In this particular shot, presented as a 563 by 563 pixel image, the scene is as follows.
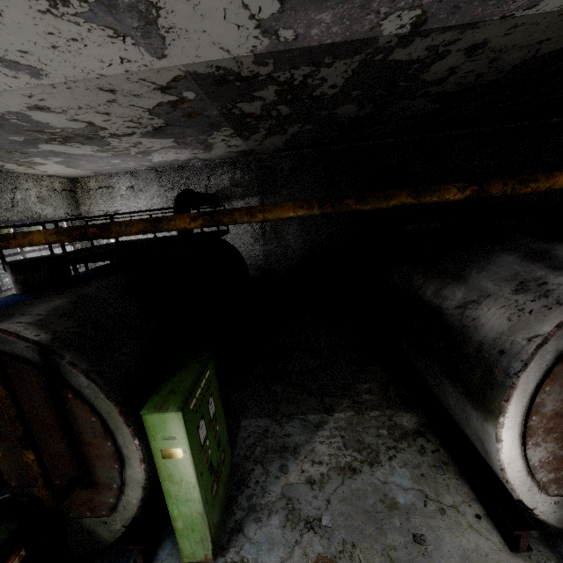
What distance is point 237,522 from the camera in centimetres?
428

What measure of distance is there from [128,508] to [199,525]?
0.92m

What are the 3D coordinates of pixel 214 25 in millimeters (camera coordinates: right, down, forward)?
(-886, -3364, 3705)

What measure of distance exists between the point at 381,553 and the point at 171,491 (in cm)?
287

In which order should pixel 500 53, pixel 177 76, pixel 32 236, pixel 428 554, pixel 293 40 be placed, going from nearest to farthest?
pixel 32 236
pixel 428 554
pixel 293 40
pixel 177 76
pixel 500 53

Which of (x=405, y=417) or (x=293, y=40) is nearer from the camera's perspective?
(x=293, y=40)

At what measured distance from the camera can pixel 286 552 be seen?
3.84m

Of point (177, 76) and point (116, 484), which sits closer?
point (116, 484)

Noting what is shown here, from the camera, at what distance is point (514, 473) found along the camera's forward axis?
324 centimetres

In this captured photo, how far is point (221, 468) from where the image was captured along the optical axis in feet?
14.3

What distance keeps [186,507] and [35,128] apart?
336 inches

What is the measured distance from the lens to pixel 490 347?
3334 millimetres

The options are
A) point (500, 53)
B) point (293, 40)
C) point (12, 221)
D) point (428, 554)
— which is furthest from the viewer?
point (12, 221)

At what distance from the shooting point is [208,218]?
2.17 meters

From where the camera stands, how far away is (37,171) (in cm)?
1130

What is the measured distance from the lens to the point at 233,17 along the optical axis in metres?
3.58

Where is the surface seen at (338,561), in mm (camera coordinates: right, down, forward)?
(742, 3662, 3680)

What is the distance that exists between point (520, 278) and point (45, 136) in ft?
34.6

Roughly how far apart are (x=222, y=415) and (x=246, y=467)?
135cm

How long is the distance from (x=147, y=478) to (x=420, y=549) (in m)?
3.66

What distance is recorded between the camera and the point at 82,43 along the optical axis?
3764 mm

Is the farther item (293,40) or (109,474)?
(293,40)

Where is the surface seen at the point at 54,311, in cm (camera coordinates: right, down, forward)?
(-285, 38, 355)
